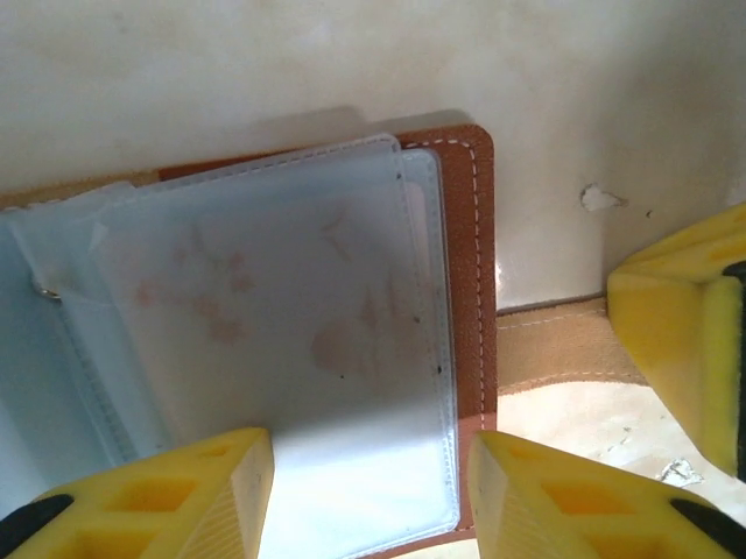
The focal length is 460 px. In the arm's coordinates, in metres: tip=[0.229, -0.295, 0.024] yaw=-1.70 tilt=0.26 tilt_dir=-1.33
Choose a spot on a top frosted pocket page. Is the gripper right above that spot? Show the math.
Top frosted pocket page: at (291, 315)
Where the gripper would land: (360, 427)
Offset right in the image ≈ -0.014 m
Offset up in the image ≈ 0.028 m
Image right, in the arm's axes = (cos(yaw), sin(yaw)) = (cos(-1.70), sin(-1.70)) = (-0.129, -0.992)
Image up, in the arm's axes = (-sin(yaw), cos(yaw)) = (0.992, -0.129)
Move = offset right × image right + offset up × image up = -0.014 × (-0.129, -0.992) + 0.028 × (0.992, -0.129) = (0.030, 0.010) m
New position = tip + move = (0.229, -0.295) + (0.030, 0.010) = (0.259, -0.285) m
Distance to move = √(0.030² + 0.010²) = 0.032 m
Lined up (within 0.02 m)? 0.032 ≥ 0.02, so no
